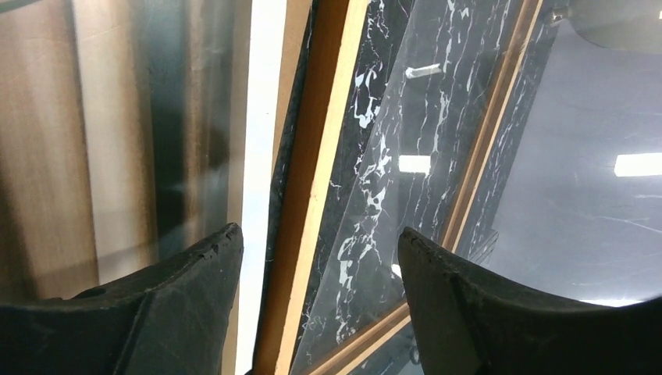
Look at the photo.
Estimate the distance from the camera to pixel (38, 72).
9.8 centimeters
Estimate the distance from the camera to pixel (162, 327).
7.5 centimeters
Estimate the distance from the camera to pixel (570, 151).
64.7 centimeters
Estimate the distance from the camera to pixel (22, 239).
11.0 centimeters
